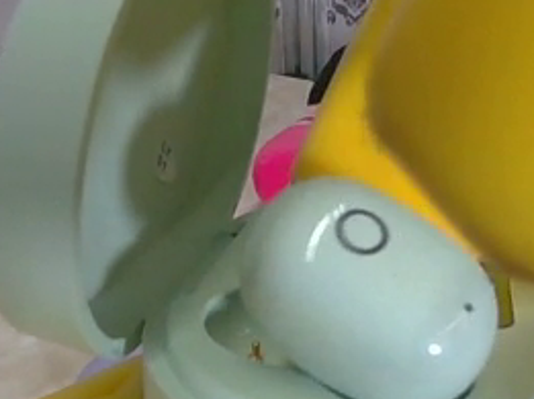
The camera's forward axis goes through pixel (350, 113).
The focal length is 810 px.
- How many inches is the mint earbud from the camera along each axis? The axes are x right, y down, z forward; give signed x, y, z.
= (0.1, 0.5, 2.3)
